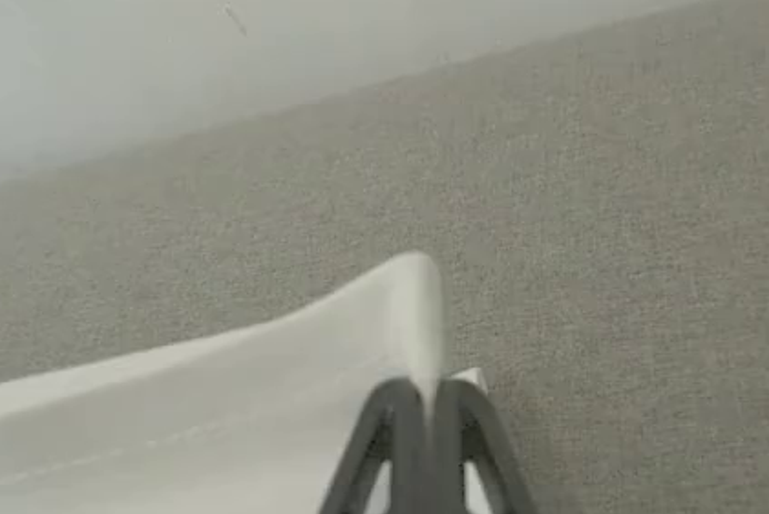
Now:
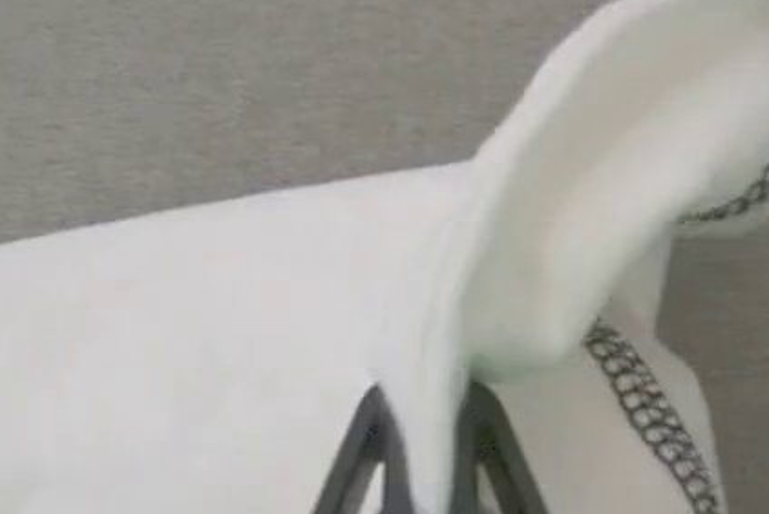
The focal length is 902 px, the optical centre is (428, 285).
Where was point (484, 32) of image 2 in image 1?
[766, 280]
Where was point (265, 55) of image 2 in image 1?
[587, 303]
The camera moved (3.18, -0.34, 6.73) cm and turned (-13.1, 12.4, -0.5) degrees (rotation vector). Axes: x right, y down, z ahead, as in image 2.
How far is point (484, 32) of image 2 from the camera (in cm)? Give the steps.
In image 1: (766, 280)
Lens distortion: small
Corrected for the turn = (766, 280) rotated by (13.1, -12.4, 0.5) degrees = (563, 77)
Disparity in x = 563 - 484 = 79 px
Pixels from centre = 563 - 428 = 135 px
Depth = (focal length · move right - pixels from centre · move ahead) / disparity = (902 · 3.18 - 135 · 6.73) / 79 = (2868.36 - 908.55) / 79 = 1959.81 / 79 = 24.8 cm
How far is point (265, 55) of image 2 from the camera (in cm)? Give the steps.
In image 1: (587, 303)
Lens distortion: small
Corrected for the turn = (587, 303) rotated by (13.1, -12.4, 0.5) degrees = (391, 95)
Disparity in x = 391 - 265 = 126 px
Pixels from centre = 391 - 428 = -37 px
Depth = (focal length · move right - pixels from centre · move ahead) / disparity = (902 · 3.18 - (-37) · 6.73) / 126 = (2868.36 - (-249.01)) / 126 = 3117.37 / 126 = 24.7 cm
